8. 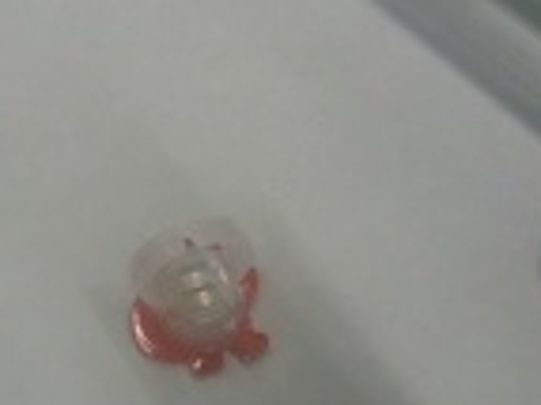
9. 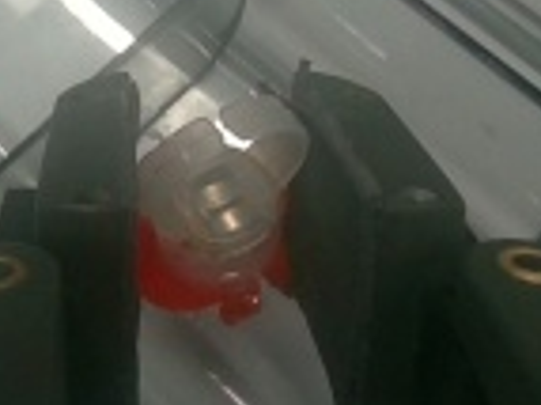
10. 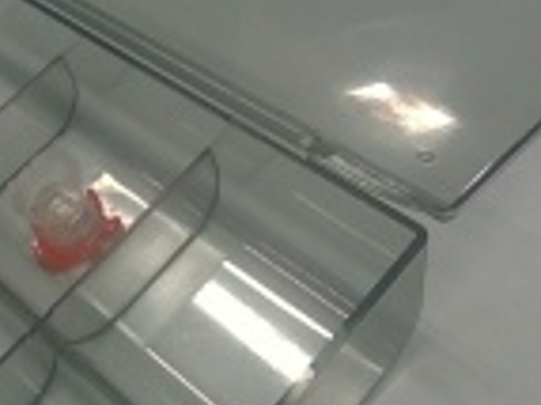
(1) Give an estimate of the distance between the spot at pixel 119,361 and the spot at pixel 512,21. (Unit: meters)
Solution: ~0.148 m.
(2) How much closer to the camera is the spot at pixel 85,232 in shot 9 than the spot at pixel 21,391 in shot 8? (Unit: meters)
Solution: 0.073 m.
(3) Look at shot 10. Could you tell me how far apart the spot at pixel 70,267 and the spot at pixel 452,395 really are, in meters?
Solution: ~0.102 m.
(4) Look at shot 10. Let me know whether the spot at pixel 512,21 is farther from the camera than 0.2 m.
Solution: Yes.
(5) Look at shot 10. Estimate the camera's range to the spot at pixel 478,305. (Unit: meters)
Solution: ~0.204 m.
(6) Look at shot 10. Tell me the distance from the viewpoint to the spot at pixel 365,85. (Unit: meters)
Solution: ~0.242 m.
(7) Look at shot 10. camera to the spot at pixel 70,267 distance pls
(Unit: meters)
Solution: ~0.221 m.
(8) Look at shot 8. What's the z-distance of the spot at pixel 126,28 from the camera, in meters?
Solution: ~0.188 m.
